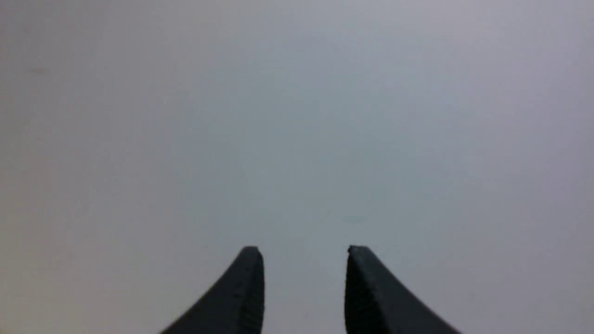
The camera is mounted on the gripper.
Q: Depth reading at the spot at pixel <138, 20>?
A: Approximately 428mm
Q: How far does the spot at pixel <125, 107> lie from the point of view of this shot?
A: Approximately 433mm
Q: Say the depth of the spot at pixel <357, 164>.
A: Approximately 424mm
